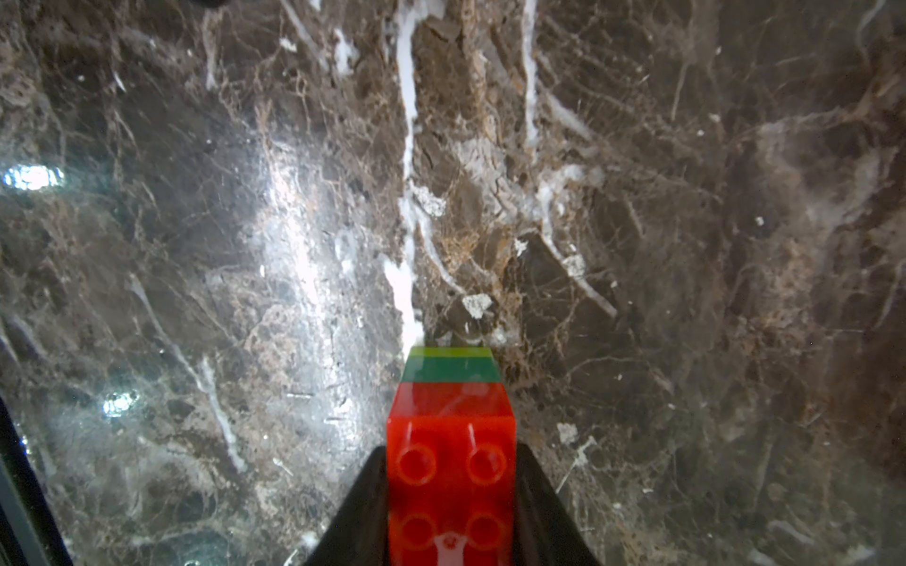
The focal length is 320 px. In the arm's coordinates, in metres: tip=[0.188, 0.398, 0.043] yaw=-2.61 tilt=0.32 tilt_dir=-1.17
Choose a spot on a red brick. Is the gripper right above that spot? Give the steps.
Red brick: at (450, 470)
Where the gripper would land: (454, 462)
Error right in the picture ≈ -0.002 m
Error up in the picture ≈ 0.009 m (measured in the arm's xy plane; from this camera angle, the point appears below the landing spot)
Picture right, in the arm's axes = (cos(yaw), sin(yaw)) = (cos(-2.61), sin(-2.61)) = (-0.862, -0.507)
Picture up, in the arm's axes = (-sin(yaw), cos(yaw)) = (0.507, -0.862)
Move = error right × picture right + error up × picture up = -0.002 × (-0.862, -0.507) + 0.009 × (0.507, -0.862) = (0.006, -0.007) m
New position = tip + move = (0.188, 0.398) + (0.006, -0.007) = (0.194, 0.391) m
Length of the move = √(0.006² + (-0.007)²) = 0.009 m
Lined up (within 0.02 m)? 0.009 < 0.02, so yes
